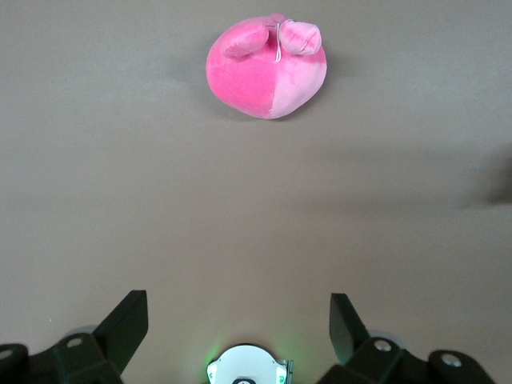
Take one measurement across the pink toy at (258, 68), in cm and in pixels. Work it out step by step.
True span ≈ 18.0 cm
Opposite edges: (208, 81), (324, 53)
Span in the image = √((324 - 208)² + (81 - 53)²) = 119 px
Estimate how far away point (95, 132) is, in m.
0.584
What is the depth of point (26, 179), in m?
0.616
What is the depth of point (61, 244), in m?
0.651
